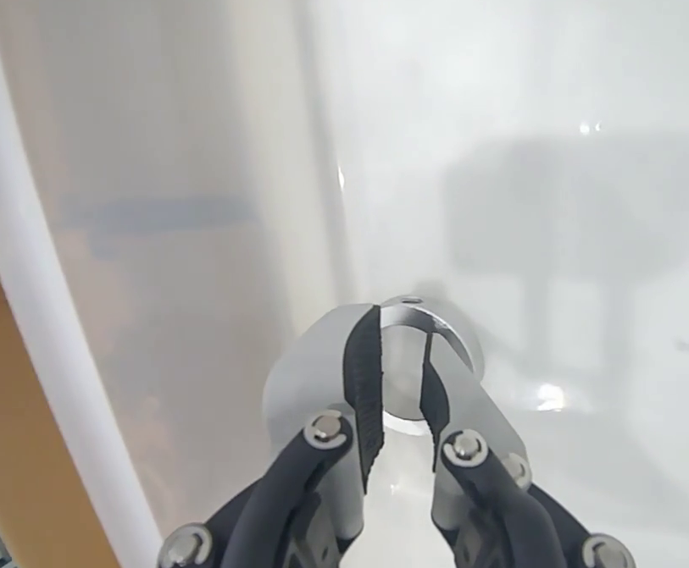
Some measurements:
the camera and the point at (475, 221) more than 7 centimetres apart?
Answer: Yes
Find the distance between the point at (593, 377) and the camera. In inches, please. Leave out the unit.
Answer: 4.7
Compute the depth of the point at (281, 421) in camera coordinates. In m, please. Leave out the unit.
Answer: 0.093
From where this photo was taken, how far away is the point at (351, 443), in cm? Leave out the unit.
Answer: 8.3
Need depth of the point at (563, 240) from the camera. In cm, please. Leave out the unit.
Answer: 11.9
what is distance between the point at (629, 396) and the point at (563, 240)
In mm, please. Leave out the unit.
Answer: 55
